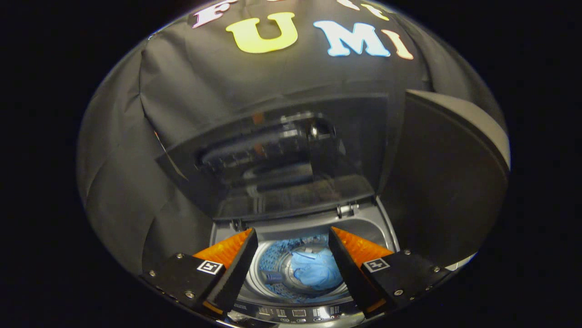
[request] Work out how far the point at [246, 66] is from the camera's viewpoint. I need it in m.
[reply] About 0.457 m.
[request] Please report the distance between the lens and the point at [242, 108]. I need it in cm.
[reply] About 57.2 cm.
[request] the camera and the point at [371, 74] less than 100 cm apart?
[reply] Yes.
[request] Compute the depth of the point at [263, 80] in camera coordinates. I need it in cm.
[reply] About 51.9 cm.
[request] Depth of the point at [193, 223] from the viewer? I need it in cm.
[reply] About 59.1 cm.
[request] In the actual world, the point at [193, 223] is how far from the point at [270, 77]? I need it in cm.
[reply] About 88.0 cm.
